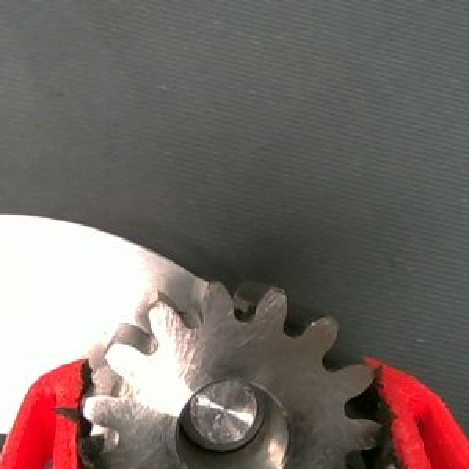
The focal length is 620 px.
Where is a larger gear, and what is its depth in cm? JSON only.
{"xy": [232, 436], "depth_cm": 8.5}
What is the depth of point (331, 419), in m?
0.083
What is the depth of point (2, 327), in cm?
12.4
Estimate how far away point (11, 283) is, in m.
0.125
